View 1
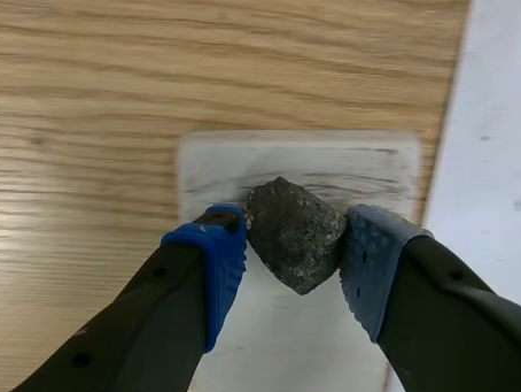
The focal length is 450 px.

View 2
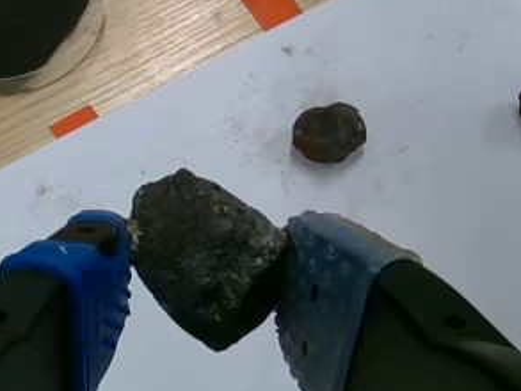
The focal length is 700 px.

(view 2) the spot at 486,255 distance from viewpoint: 29 centimeters
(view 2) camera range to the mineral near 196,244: 14 centimeters
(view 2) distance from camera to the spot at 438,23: 33 centimeters
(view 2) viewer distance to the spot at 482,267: 28 centimeters
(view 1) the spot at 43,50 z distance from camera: 12 centimeters
